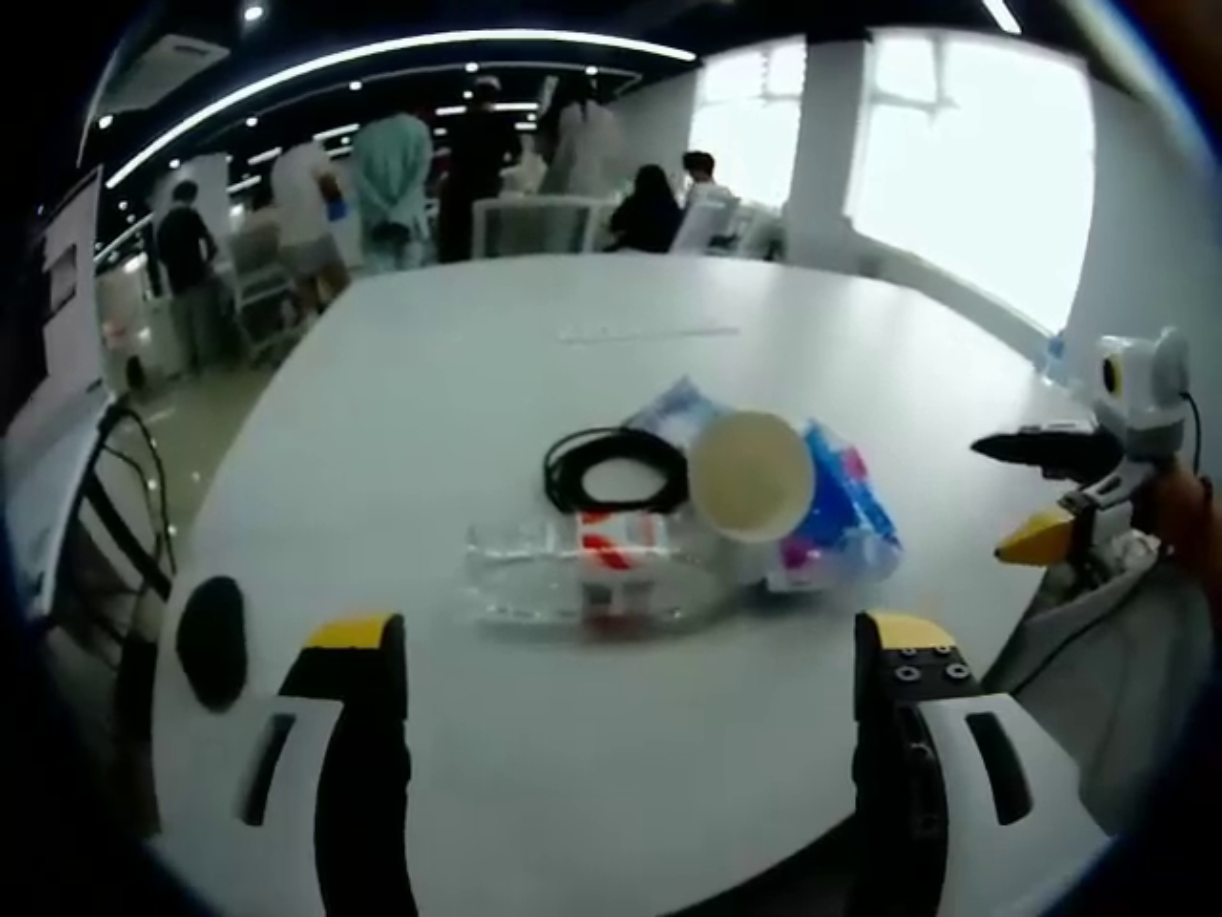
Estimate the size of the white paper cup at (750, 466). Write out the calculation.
Physical size ≈ 6.9 cm
Opposite edges: (750, 411), (750, 541)
Size in the image = 541 − 411 = 130 px
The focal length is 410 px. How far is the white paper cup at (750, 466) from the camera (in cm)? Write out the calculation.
Depth = focal length × physical size ÷ size in the image = 410 × 6.9 ÷ 130 = 21.8 cm
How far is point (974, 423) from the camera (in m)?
0.479
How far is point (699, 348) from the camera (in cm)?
54.8
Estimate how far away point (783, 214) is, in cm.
125.4
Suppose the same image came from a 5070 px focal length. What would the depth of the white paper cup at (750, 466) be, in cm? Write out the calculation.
Depth = focal length × physical size ÷ size in the image = 5070 × 6.9 ÷ 130 = 269.1 cm
